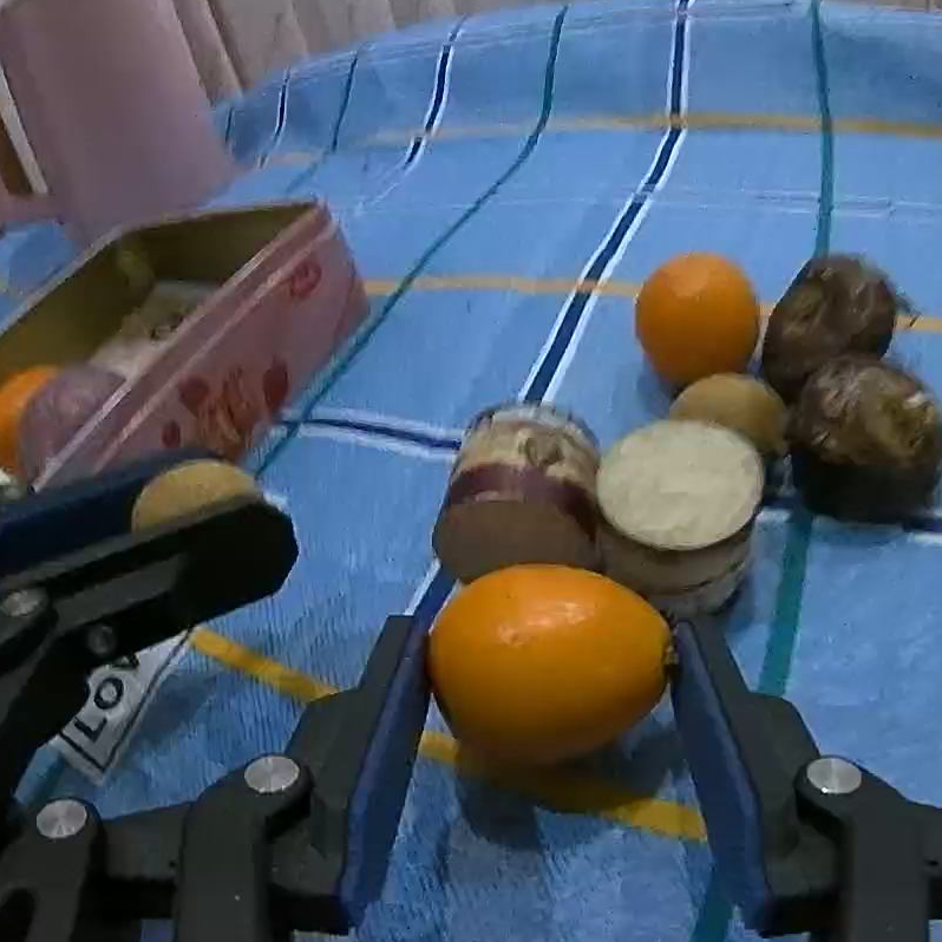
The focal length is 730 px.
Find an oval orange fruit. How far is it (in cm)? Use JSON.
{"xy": [550, 664], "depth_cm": 10.5}
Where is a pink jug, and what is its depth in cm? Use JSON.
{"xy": [84, 91], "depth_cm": 37.4}
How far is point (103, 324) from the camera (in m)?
0.31
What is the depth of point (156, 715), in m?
0.15
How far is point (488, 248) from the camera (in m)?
0.29
